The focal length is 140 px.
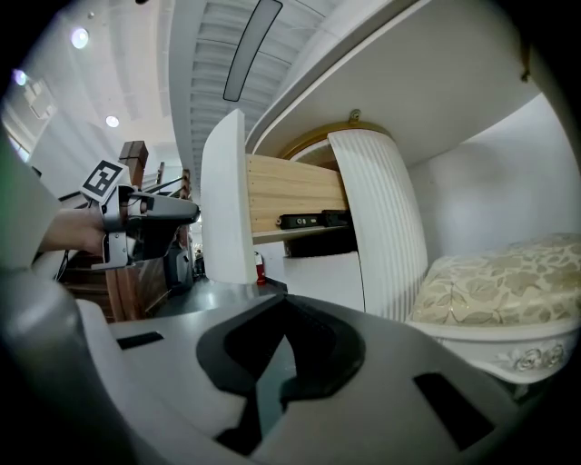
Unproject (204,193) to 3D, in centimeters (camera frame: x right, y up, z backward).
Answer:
(-11.4, 4.7, -16.6)

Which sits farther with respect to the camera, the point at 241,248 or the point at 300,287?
the point at 300,287

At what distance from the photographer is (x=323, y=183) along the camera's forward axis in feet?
0.707

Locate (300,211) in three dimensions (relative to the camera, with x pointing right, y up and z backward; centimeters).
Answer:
(1.4, 2.3, -18.0)

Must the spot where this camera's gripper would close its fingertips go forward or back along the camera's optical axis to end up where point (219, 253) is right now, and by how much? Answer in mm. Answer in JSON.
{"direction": "forward", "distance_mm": 34}

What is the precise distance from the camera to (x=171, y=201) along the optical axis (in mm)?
165

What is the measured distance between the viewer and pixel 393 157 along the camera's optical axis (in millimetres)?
221

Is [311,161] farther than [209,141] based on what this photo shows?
Yes

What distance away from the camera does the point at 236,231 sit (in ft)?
0.400

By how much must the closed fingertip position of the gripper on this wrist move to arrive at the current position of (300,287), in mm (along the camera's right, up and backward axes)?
(32, -71, -170)

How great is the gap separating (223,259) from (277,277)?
1.589 m

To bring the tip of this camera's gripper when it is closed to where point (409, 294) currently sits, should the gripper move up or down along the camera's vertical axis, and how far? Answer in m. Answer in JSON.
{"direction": "down", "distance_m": 0.063}

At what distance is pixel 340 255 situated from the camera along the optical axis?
0.711 ft

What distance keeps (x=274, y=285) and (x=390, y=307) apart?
1698 millimetres

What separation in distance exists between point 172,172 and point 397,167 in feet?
20.178

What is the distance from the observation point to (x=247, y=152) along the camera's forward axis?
0.306m

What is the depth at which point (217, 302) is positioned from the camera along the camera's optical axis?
130.9cm

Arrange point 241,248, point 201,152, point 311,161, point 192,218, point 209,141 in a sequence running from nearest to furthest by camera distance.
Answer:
point 241,248 → point 209,141 → point 192,218 → point 311,161 → point 201,152

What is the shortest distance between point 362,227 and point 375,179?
8.9cm

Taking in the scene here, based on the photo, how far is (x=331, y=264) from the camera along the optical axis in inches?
8.91

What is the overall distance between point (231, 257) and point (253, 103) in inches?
97.04

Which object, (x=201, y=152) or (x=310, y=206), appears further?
(x=201, y=152)

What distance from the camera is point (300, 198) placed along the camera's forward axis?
0.185 meters

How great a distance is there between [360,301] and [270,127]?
0.357 metres

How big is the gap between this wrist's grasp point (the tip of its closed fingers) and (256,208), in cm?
9.2

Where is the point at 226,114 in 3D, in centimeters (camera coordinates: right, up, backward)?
(-100.2, 182.1, -171.2)

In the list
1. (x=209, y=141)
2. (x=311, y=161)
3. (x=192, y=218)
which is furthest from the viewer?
(x=311, y=161)
